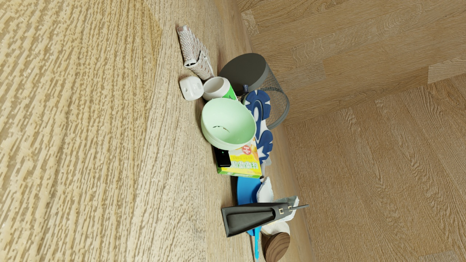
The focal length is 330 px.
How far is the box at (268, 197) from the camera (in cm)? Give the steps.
Opposite edges: (258, 189), (294, 214)
True size parallel to the image plane ≈ 14.7 cm
Size in the image = √((294 - 258)² + (214 - 189)²) = 44 px
Depth = focal length · true size / size in the image = 330 · 14.7 / 44 = 110.2 cm
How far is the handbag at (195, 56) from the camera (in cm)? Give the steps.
Opposite edges: (186, 25), (201, 79)
True size parallel to the image plane ≈ 16.3 cm
Size in the image = √((201 - 186)² + (79 - 25)²) = 56 px
Depth = focal length · true size / size in the image = 330 · 16.3 / 56 = 96.1 cm
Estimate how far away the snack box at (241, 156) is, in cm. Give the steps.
Opposite edges: (216, 165), (258, 157)
True size parallel to the image plane ≈ 12.3 cm
Size in the image = √((258 - 216)² + (165 - 157)²) = 43 px
Depth = focal length · true size / size in the image = 330 · 12.3 / 43 = 94.4 cm
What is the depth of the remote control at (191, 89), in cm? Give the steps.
Opposite edges: (188, 76), (195, 99)
True size parallel to the image plane ≈ 6.3 cm
Size in the image = √((195 - 188)² + (99 - 76)²) = 24 px
Depth = focal length · true size / size in the image = 330 · 6.3 / 24 = 86.6 cm
